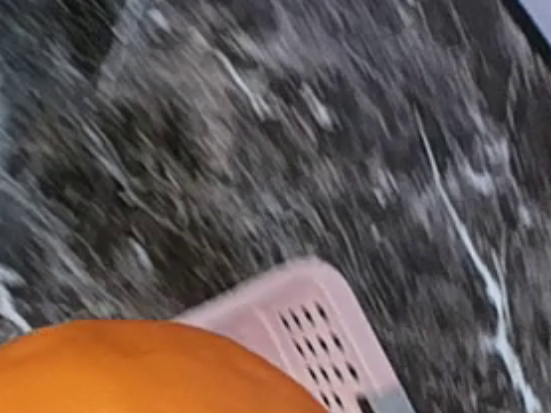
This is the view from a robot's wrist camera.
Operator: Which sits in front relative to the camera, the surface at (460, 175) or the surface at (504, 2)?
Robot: Should be the surface at (460, 175).
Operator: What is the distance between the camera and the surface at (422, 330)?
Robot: It's 37.6 centimeters away.
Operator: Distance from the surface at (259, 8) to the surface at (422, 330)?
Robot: Close to 20.9 centimeters.
